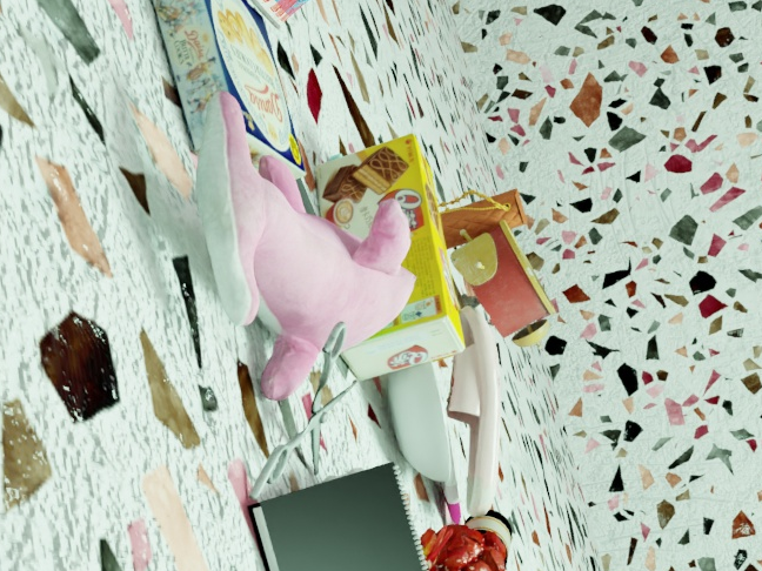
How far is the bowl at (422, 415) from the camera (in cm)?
106.4
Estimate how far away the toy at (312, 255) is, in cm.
75.4
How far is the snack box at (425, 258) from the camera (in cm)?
103.8
